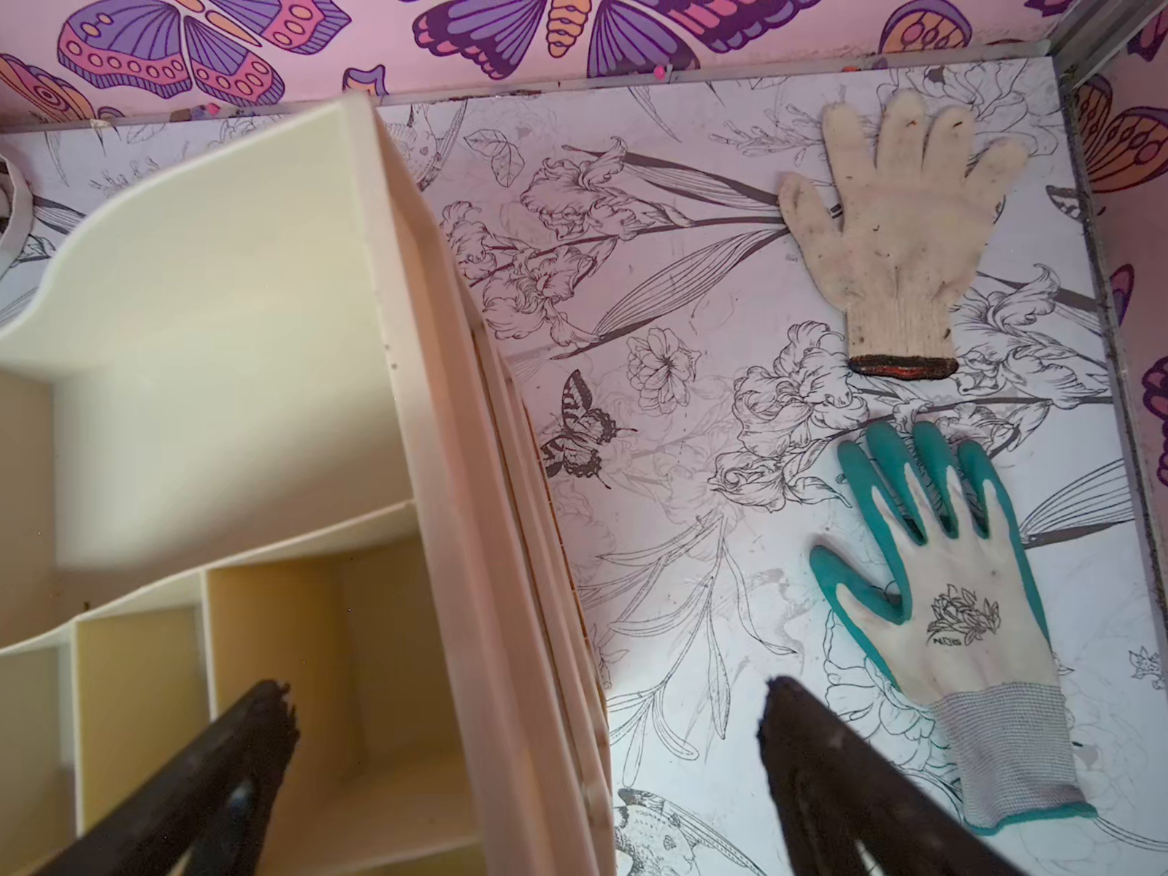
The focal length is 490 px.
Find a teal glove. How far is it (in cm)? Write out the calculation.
Location: (941, 591)
Edge pixels: (865, 655), (1041, 602)
Apparent size = √((1041 - 865)² + (655 - 602)²) = 184 px
Actual size ≈ 10.9 cm
Depth = focal length × actual size / apparent size = 490 × 10.9 / 184 = 29.0 cm
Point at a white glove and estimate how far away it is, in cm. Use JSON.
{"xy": [894, 228], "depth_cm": 36.8}
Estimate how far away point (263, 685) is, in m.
0.09
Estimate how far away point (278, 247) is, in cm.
14.8
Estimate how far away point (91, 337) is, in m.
0.17
